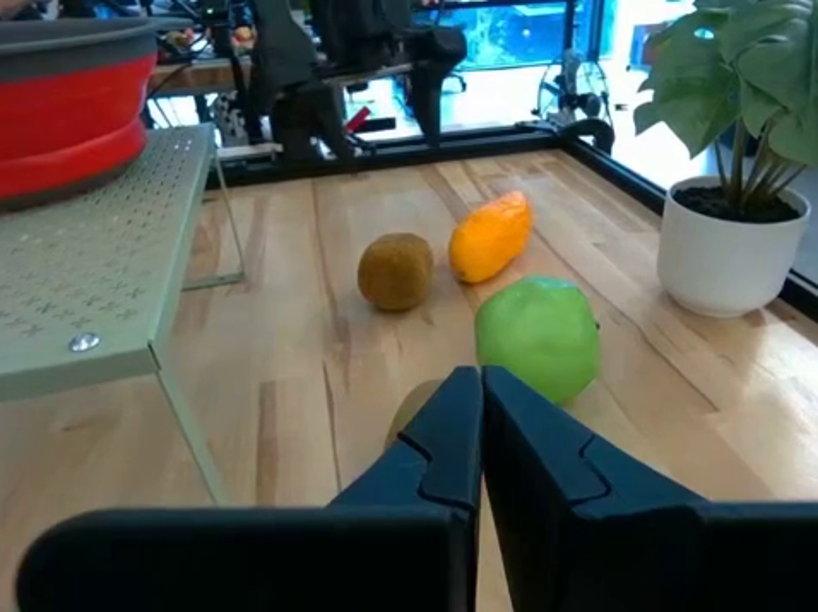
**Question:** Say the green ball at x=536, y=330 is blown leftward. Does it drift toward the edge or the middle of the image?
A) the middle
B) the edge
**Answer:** A)

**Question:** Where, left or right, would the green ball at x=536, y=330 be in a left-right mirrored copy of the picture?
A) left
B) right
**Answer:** A)

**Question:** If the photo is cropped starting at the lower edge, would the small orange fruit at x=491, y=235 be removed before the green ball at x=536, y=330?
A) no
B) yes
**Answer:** A)

